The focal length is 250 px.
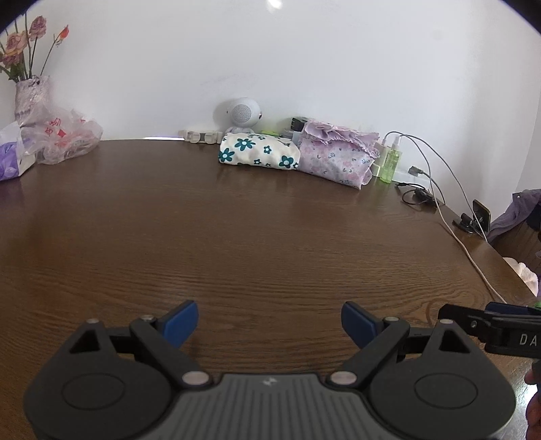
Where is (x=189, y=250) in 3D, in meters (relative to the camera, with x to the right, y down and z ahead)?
(-0.079, 0.006, 0.237)

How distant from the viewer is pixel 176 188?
0.351m

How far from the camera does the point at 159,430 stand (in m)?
0.037

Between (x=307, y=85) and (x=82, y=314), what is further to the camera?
(x=307, y=85)

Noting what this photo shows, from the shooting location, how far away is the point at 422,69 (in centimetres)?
52.7

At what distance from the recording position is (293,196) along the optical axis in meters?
0.389

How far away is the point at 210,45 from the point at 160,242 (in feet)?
1.873

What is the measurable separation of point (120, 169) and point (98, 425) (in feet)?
1.538

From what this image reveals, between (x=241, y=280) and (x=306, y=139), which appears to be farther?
(x=306, y=139)

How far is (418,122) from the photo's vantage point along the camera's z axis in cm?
63.0

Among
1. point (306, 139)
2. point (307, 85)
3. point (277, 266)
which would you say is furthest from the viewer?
point (307, 85)

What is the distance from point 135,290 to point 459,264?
16.52 inches

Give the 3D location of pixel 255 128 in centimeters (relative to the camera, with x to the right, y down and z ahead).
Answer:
(-4.1, -31.2, 62.8)

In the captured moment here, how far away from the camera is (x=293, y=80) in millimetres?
562

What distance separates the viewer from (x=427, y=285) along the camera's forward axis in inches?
9.94

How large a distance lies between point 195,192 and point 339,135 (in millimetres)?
294

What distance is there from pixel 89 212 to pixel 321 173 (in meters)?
0.415

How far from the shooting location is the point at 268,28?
1.549 feet

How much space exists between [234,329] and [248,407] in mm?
129

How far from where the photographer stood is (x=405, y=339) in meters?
0.082

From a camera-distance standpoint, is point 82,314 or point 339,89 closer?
point 82,314

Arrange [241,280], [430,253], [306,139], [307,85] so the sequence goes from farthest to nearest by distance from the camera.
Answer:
[307,85] > [306,139] > [430,253] > [241,280]

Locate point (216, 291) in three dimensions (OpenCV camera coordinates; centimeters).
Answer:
(-4.4, 3.8, 20.0)
